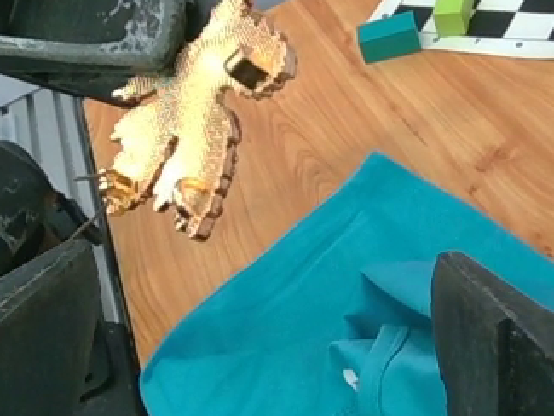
Operator: Relative to the camera, is the point at column 467, row 121 nearer than the point at column 16, row 48? Answer yes or no.
Robot: no
Operator: Of the point at column 201, row 137 and the point at column 259, row 207, which one is farther from the camera?
Robot: The point at column 259, row 207, by depth.
Operator: Depth of the point at column 542, row 127 from the viewer?
Robot: Its depth is about 0.520 m.
Operator: Please report the distance between the lens and the point at column 396, row 142.
Robot: Somewhere near 0.561 m.
Operator: Find the distance between the point at column 369, row 246 and the camera.
Robot: Maybe 0.499 m.
Operator: I need the actual distance from the point at column 259, row 207 to the point at column 542, row 127, not the on-screen one.
Robot: Approximately 0.216 m.
